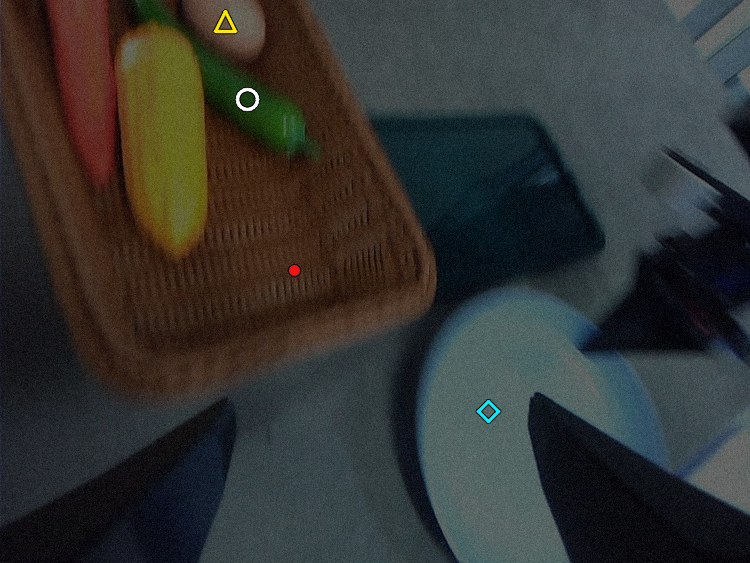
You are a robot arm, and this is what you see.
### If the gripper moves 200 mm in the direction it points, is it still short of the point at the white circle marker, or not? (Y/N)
Y

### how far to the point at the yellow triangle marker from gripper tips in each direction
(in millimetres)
108 mm left, 109 mm up and 296 mm forward, gripper frame.

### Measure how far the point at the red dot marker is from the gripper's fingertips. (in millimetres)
Around 232 mm to the point at the red dot marker.

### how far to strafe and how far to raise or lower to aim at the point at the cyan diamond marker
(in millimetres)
Move 73 mm right and 147 mm down.

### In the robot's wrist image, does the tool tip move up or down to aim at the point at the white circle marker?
That's a move up.

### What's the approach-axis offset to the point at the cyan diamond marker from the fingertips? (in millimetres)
Around 217 mm to go.

